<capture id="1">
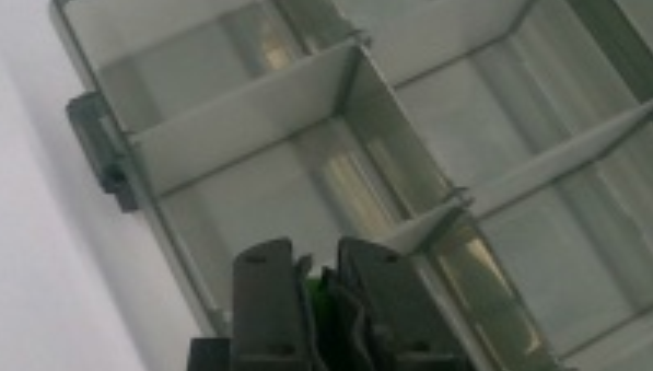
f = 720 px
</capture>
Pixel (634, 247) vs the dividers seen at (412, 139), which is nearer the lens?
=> The dividers seen at (412, 139) is closest.
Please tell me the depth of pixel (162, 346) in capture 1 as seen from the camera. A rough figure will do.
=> Pixel (162, 346) in capture 1 sits about 193 mm away.
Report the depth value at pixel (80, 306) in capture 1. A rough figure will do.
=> I'd estimate 194 mm.
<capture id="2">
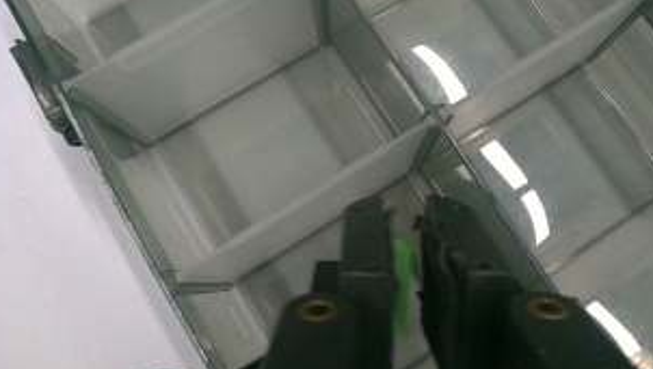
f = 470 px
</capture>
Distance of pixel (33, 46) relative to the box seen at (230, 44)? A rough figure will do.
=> I get 43 mm.
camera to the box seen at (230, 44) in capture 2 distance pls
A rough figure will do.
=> 122 mm from the camera.
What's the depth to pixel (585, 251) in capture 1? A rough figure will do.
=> Depth: 217 mm.
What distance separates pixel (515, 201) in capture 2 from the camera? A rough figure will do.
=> Maybe 134 mm.
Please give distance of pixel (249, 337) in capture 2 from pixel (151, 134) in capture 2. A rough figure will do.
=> 65 mm
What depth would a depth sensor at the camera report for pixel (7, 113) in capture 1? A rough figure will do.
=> Approximately 211 mm.
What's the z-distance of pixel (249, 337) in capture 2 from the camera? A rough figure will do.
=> About 132 mm from the camera.
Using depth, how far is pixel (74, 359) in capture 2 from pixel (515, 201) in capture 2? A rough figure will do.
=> About 133 mm apart.
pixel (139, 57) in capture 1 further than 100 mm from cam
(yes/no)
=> yes
